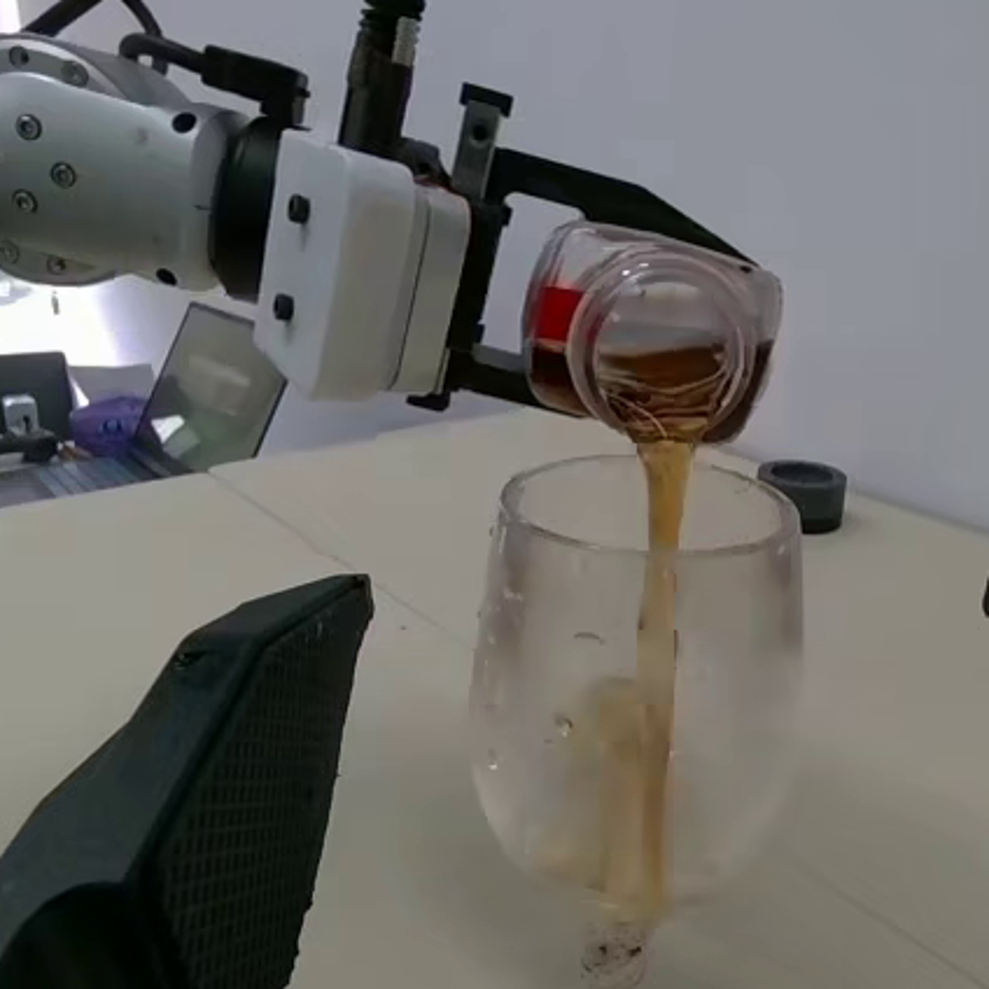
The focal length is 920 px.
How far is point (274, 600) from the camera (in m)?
0.093
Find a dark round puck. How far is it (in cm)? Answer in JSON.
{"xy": [815, 488], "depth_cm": 58.2}
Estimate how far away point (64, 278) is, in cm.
23.2
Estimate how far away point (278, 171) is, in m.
0.193
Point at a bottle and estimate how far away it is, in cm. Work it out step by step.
Location: (649, 330)
Edges: (527, 301), (766, 374)
Size in pixels = √((766 - 527)² + (374 - 301)²) = 250 px
Real size ≈ 5.3 cm
Depth = focal length · real size / size in pixels = 920 · 5.3 / 250 = 19.5 cm
